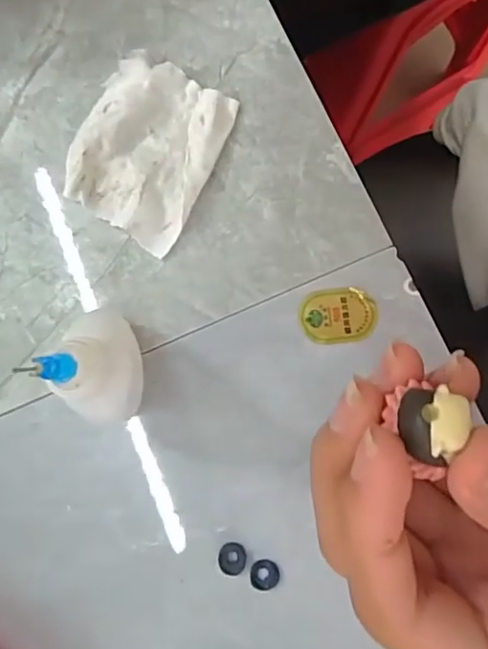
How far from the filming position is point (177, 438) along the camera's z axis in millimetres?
195

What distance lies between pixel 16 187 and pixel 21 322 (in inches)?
1.98

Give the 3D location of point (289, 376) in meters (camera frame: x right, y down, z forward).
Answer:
(0.015, 0.016, 0.199)

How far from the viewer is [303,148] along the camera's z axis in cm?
20.6

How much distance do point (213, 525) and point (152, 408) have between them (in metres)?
0.042

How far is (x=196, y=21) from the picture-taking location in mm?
207

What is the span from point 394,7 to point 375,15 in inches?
0.83

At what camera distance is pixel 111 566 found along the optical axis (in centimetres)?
19.0

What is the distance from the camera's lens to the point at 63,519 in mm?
192

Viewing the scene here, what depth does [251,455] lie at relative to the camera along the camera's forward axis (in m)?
0.196

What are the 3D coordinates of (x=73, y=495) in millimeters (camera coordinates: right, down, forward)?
(-57, 54, 192)

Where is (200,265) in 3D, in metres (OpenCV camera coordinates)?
(-0.016, -0.023, 0.200)

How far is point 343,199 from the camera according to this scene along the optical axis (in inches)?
8.04

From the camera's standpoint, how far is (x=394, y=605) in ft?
0.421

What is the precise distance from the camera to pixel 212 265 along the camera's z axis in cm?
20.0

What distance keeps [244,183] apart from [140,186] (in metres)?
0.039

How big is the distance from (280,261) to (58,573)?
127 mm

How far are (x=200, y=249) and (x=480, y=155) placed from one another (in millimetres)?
241
